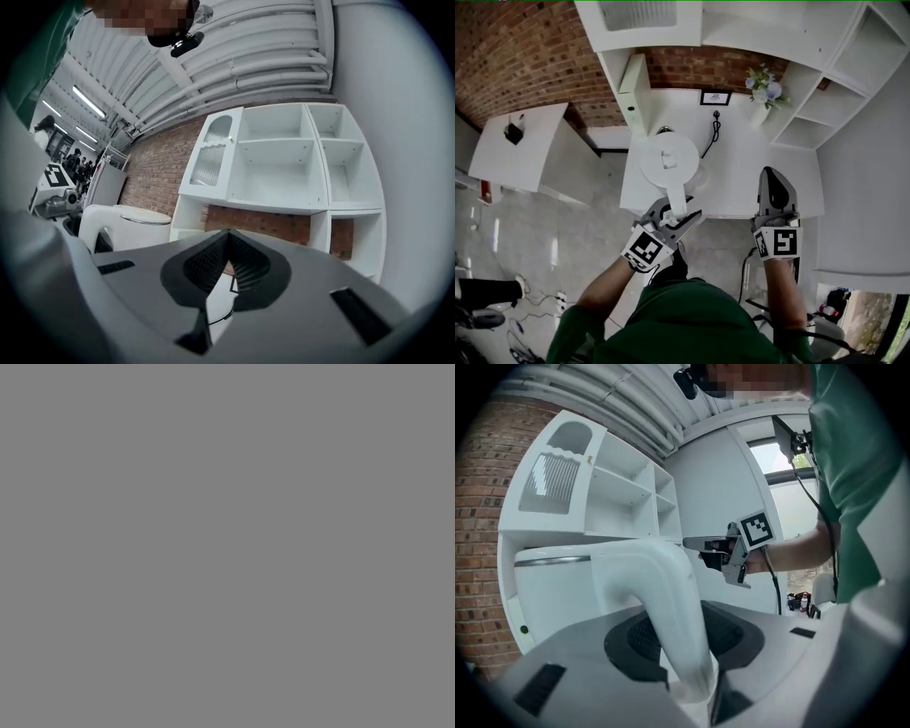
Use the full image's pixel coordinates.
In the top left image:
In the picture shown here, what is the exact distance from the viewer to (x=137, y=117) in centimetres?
223.9

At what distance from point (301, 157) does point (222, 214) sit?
65.3 centimetres

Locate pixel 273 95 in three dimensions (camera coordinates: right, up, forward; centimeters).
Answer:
(56.7, 104.5, 110.8)

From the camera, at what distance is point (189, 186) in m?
0.564

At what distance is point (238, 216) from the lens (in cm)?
72.4

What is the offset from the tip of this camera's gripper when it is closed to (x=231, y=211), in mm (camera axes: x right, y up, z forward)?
(28, -195, 650)

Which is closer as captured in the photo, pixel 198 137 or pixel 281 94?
pixel 198 137

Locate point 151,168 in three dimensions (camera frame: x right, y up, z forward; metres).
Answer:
(-1.233, 0.158, 1.511)

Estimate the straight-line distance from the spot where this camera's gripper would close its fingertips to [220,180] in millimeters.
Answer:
394

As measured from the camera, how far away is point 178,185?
1099 millimetres

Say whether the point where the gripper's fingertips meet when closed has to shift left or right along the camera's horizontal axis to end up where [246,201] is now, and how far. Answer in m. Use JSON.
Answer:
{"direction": "right", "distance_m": 0.083}

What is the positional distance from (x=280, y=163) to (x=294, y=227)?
0.420 m

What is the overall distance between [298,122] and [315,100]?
2.487ft

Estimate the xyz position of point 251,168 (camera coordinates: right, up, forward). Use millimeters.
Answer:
(162, 65, 755)

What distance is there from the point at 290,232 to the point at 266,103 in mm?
1376

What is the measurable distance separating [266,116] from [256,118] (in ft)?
0.264

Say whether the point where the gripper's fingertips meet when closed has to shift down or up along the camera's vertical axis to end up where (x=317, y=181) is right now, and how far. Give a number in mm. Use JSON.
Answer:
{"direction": "up", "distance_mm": 37}

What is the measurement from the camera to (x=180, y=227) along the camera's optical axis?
562 millimetres

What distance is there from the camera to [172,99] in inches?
50.94

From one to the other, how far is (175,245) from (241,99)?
164.5 cm

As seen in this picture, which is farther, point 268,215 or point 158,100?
point 158,100

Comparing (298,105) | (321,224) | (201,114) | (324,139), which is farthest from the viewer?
(201,114)

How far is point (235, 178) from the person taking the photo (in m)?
0.551

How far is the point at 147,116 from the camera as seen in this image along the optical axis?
5.429 ft

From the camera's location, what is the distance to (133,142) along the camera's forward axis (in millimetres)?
2834

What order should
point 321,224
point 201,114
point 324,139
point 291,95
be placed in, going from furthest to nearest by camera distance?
point 201,114
point 291,95
point 324,139
point 321,224

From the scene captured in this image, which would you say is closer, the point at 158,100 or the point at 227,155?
the point at 227,155
